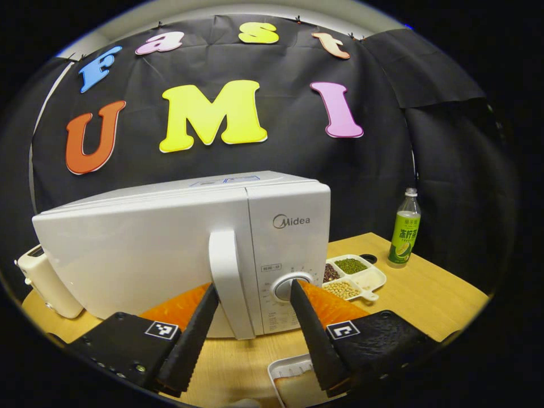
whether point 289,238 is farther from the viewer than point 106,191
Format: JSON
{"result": false}
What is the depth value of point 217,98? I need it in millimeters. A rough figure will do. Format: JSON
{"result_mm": 499}
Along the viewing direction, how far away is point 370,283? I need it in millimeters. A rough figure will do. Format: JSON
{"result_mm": 284}
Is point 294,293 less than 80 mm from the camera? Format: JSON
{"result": false}
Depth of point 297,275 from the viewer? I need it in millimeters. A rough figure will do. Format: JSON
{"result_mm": 160}
